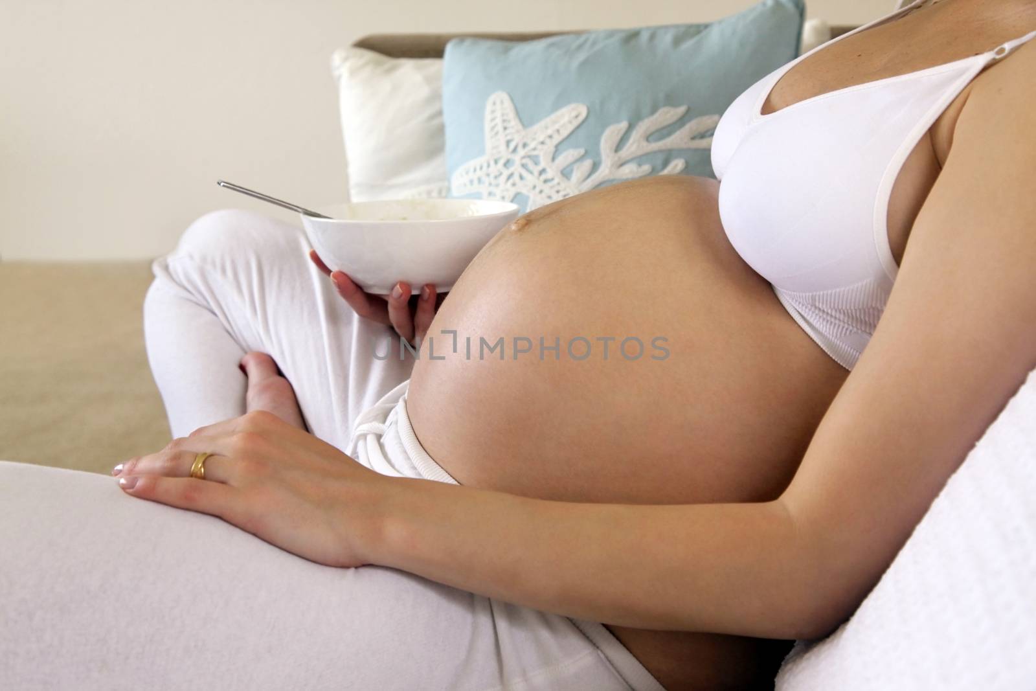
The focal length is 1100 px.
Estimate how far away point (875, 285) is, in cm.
61.3
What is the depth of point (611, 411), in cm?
64.6
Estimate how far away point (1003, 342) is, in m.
0.520
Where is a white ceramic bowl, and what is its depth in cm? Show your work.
Location: (406, 238)
Edge pixels: (313, 247), (516, 215)
Size in pixels = √((516 - 313)² + (247 - 215)²) = 206 px
Actual size ≈ 15.5 cm
Depth = focal length × actual size / size in pixels = 1100 × 15.5 / 206 = 82.8 cm
